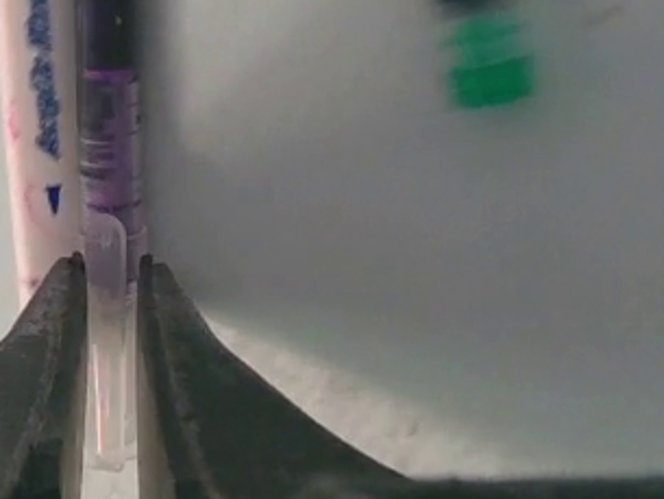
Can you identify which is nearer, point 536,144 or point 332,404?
point 536,144

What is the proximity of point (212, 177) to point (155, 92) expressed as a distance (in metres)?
0.02

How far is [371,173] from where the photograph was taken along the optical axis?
13.0cm

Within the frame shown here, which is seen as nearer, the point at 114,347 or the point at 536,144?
the point at 536,144

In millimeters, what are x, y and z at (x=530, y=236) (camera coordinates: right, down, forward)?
(24, -2, 125)

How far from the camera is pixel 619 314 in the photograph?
0.12 metres

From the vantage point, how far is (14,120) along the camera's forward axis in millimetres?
141

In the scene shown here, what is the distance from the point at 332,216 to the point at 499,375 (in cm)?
3.0

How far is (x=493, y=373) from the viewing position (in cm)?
13.3

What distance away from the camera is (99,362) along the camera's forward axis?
0.503ft

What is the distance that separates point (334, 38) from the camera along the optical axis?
0.13 metres

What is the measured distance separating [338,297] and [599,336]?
0.03m

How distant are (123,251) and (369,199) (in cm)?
4.1

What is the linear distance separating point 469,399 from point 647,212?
35 mm

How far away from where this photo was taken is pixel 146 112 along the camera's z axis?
141 mm

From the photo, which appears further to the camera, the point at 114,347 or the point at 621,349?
the point at 114,347

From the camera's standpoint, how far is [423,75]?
12.3cm

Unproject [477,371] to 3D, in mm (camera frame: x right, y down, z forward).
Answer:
(18, 16, 133)

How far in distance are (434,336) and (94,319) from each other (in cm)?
5.3

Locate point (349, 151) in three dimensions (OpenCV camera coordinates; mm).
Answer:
(2, -13, 130)

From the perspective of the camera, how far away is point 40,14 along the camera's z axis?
5.36 inches
